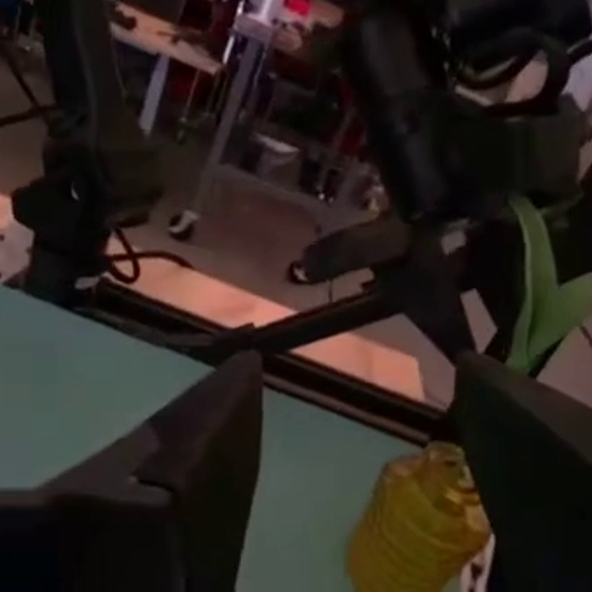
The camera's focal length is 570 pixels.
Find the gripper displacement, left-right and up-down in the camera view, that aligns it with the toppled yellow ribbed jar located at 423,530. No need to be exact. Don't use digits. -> right by five centimetres, down by nineteen centimetres
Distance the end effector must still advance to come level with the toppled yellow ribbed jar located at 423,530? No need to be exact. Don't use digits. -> sixteen centimetres
